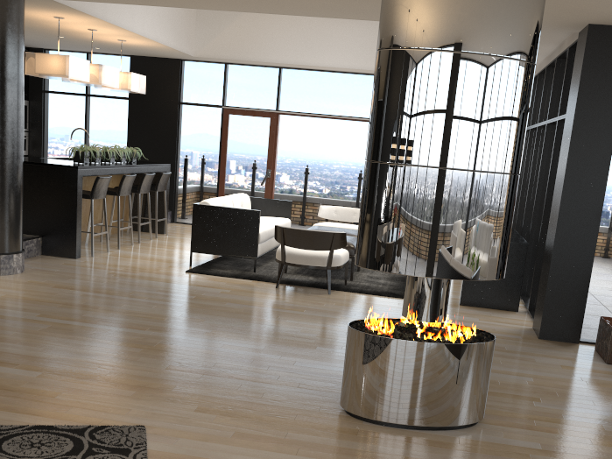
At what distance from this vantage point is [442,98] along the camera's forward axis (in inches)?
163

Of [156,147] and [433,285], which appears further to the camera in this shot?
[156,147]

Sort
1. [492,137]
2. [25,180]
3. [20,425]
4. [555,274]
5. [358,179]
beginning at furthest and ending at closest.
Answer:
[358,179] → [25,180] → [555,274] → [492,137] → [20,425]

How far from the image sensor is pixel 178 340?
5859mm

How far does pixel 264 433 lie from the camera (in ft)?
13.5

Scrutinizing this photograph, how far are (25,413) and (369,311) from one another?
2.00 m

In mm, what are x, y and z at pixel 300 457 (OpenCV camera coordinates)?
(-27, 1151, 3810)

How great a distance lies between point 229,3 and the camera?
24.1 ft

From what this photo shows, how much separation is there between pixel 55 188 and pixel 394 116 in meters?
5.86

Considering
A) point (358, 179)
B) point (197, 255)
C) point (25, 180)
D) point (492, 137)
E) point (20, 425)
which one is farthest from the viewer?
point (358, 179)

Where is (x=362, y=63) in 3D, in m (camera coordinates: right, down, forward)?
(0.88, -2.53, 12.25)

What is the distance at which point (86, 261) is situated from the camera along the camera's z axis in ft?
29.4

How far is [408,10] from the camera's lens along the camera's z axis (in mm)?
4155

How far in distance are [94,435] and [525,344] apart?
4189 mm

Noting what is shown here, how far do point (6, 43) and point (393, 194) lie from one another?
4.89m

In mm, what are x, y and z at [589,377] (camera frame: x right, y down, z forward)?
(2180, 1130, 5845)

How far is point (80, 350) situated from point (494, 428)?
285cm

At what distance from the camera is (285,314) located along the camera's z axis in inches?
280

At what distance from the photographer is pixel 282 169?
15092 millimetres

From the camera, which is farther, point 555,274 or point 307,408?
point 555,274

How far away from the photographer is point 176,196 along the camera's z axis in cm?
1358

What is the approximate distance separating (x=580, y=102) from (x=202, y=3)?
354cm
